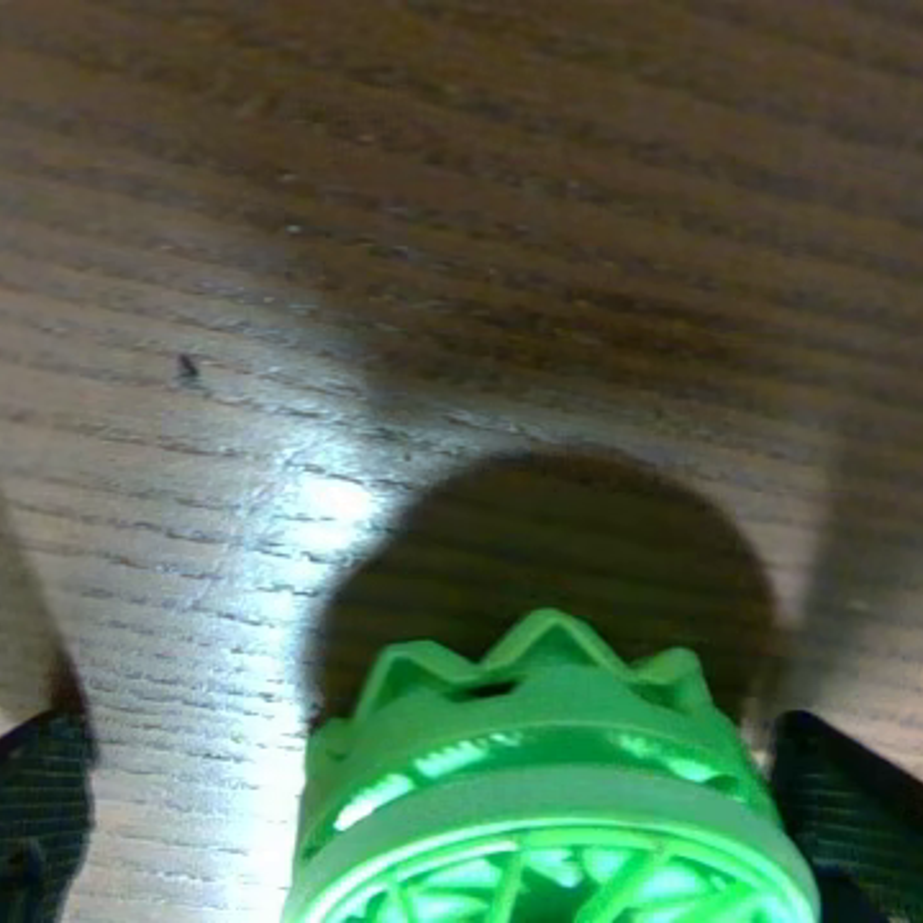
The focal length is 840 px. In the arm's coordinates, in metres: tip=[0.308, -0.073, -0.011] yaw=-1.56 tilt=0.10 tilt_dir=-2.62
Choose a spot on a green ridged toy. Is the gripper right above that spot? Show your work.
Green ridged toy: at (537, 790)
Spot straight below the gripper: (404, 742)
Gap right in the picture ≈ 0.009 m
Gap up in the picture ≈ 0.022 m, after correcting for the viewing angle (in raw pixels, the point is below the landing spot)
Picture right, in the arm's axes = (cos(yaw), sin(yaw)) = (cos(-1.56), sin(-1.56)) = (0.011, -1.000)
Picture up, in the arm's axes = (-sin(yaw), cos(yaw)) = (1.000, 0.011)
Move = gap right × picture right + gap up × picture up = 0.009 × (0.011, -1.000) + 0.022 × (1.000, 0.011) = (0.022, -0.009) m
Target = tip + move = (0.308, -0.073) + (0.022, -0.009) = (0.330, -0.082) m
Length of the move = √(0.022² + (-0.009)²) = 0.024 m
Lined up (within 0.02 m)? 0.024 ≥ 0.02, so no
